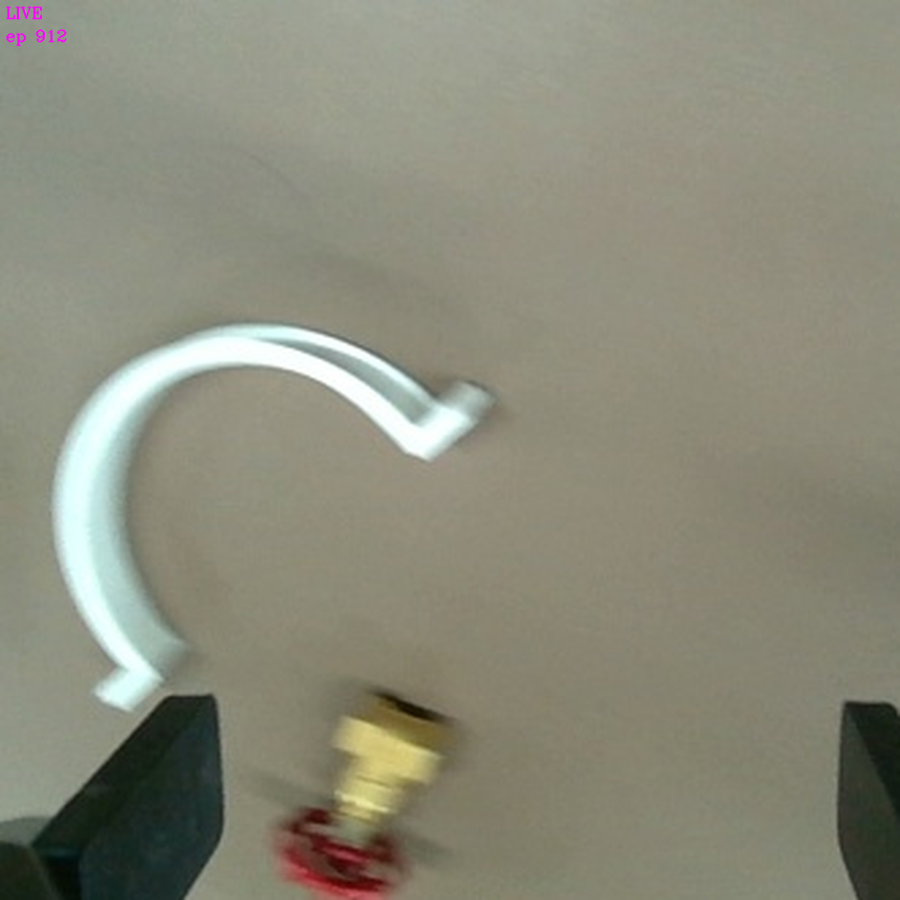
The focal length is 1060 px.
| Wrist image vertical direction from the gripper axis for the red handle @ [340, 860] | down |
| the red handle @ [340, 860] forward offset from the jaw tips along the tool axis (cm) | 23.7 |
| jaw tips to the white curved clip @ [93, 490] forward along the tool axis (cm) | 23.8 |
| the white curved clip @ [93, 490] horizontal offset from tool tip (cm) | 18.3 to the left |
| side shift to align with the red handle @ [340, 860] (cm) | 9.1 to the left |
